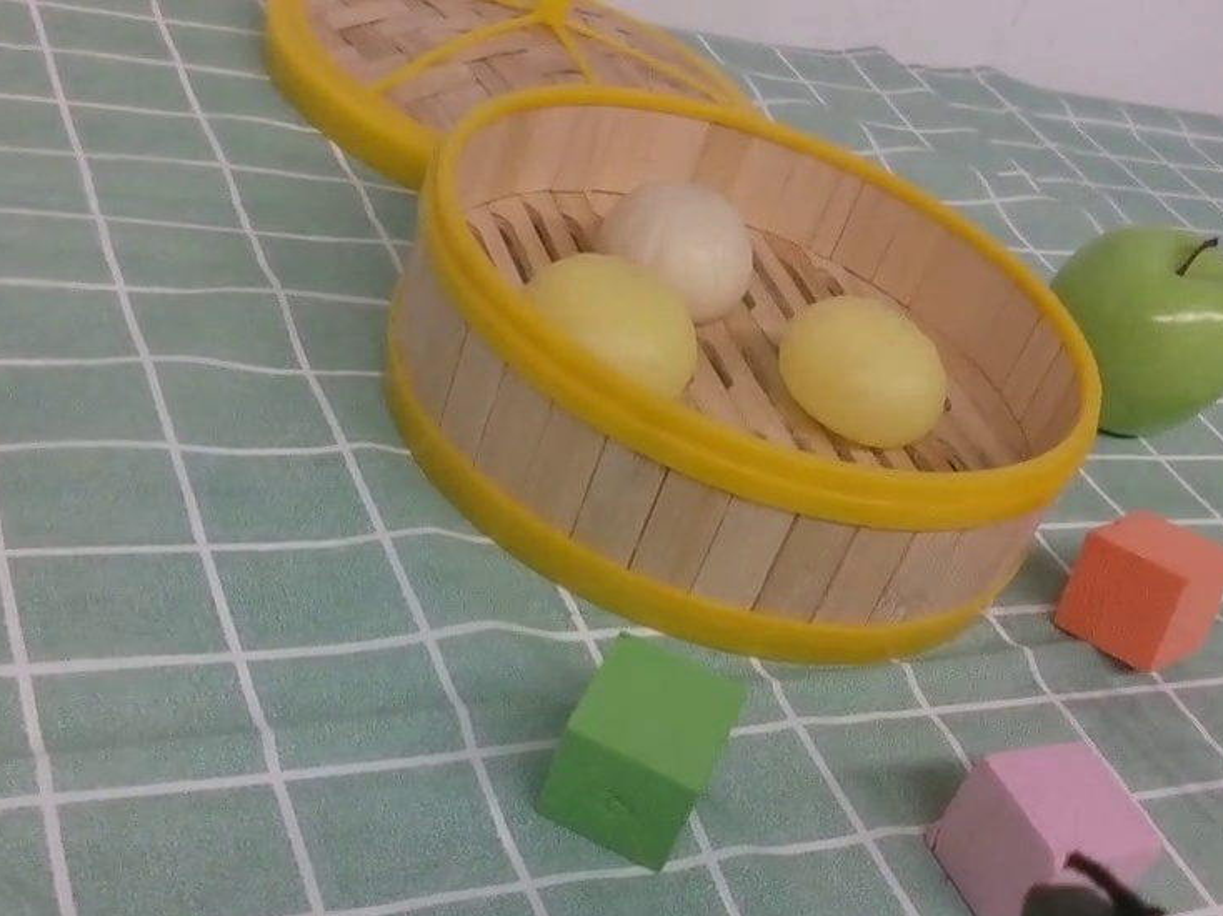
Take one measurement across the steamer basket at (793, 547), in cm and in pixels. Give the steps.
Physical span ~ 19.5 cm
Opposite edges: (413, 250), (1044, 512)
Span in pixels = sqrt((1044 - 413)**2 + (512 - 250)**2) = 683 px
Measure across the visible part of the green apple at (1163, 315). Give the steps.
Physical span ~ 7.3 cm
Opposite edges: (1133, 227), (1197, 414)
Span in pixels = sqrt((1197 - 1133)**2 + (414 - 227)**2) = 198 px
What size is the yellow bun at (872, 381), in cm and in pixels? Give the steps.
Physical span ~ 5.5 cm
Opposite edges: (802, 310), (925, 434)
Span in pixels = sqrt((925 - 802)**2 + (434 - 310)**2) = 175 px
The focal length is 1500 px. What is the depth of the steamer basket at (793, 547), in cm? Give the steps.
Distance from the camera = focal length * physical span / span in pixels = 1500 * 19.5 / 683 = 42.8 cm
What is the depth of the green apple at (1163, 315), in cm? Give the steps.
Distance from the camera = focal length * physical span / span in pixels = 1500 * 7.3 / 198 = 55.3 cm
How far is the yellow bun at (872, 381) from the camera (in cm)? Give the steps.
Distance from the camera = focal length * physical span / span in pixels = 1500 * 5.5 / 175 = 47.1 cm
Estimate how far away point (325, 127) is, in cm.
56.2
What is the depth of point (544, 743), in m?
0.369
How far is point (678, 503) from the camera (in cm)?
39.1
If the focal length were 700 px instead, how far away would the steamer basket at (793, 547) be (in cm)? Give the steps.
Distance from the camera = focal length * physical span / span in pixels = 700 * 19.5 / 683 = 20.0 cm
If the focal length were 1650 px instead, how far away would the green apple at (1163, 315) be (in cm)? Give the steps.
Distance from the camera = focal length * physical span / span in pixels = 1650 * 7.3 / 198 = 60.8 cm
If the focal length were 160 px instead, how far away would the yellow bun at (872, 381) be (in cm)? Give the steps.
Distance from the camera = focal length * physical span / span in pixels = 160 * 5.5 / 175 = 5.0 cm
